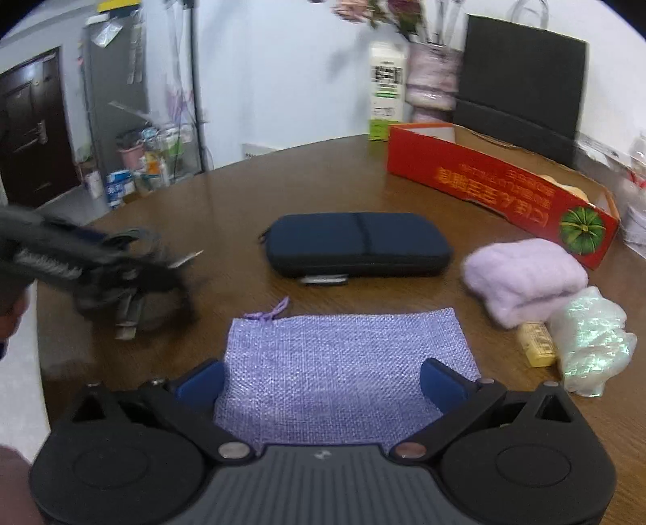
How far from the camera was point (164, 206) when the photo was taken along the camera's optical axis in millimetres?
316

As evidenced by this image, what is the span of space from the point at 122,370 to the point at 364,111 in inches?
32.94

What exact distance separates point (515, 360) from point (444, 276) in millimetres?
87

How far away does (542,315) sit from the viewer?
165mm

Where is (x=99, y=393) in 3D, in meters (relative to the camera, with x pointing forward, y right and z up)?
(0.067, -0.067, -0.030)

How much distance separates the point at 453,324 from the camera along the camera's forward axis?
0.173 metres

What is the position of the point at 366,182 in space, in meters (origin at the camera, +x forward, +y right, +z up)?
(0.367, 0.055, 0.140)

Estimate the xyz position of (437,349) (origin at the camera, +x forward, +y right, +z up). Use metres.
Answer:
(0.160, 0.065, -0.033)

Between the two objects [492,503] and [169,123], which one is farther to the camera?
[169,123]

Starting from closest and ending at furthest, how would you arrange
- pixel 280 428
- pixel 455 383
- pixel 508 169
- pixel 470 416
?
1. pixel 470 416
2. pixel 455 383
3. pixel 280 428
4. pixel 508 169

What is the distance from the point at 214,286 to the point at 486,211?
1.030 feet

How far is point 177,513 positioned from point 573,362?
192 millimetres

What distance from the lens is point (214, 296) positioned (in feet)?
0.654

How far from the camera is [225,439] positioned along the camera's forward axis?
0.194 feet

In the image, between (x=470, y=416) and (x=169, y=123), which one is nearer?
(x=470, y=416)

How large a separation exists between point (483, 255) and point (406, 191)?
197 mm

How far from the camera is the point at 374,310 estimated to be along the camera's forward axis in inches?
7.47

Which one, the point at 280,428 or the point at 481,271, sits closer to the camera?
the point at 280,428

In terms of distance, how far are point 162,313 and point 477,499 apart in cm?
20.2

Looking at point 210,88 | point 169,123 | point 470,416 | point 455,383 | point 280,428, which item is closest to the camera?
point 470,416

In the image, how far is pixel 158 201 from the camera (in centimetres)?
33.1

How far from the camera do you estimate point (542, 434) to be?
0.051 m

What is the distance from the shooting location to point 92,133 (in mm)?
1469
